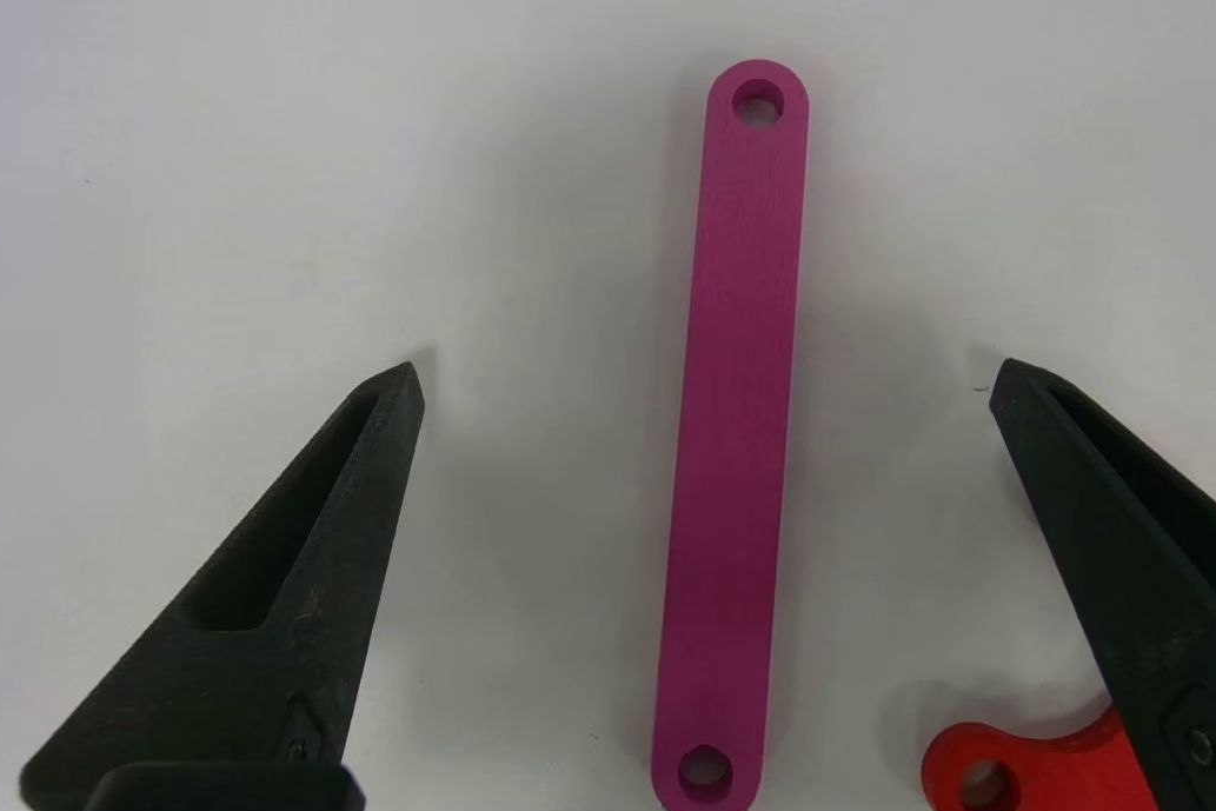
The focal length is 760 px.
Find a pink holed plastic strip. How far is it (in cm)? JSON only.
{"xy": [742, 313], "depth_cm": 13.1}
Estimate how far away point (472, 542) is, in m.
0.135
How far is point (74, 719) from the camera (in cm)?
6.6
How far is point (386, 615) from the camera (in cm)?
13.4
